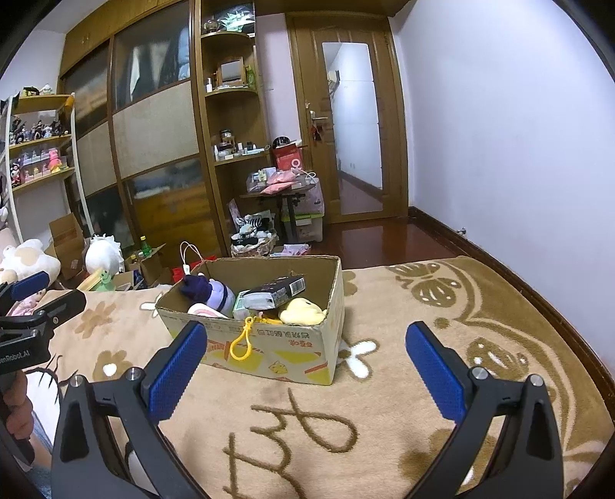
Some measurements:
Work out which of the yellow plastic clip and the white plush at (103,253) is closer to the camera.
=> The yellow plastic clip
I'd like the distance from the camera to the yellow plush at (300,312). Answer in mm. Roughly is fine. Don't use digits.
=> Two hundred thirty-five millimetres
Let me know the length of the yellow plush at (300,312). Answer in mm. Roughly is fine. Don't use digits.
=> Forty-nine millimetres
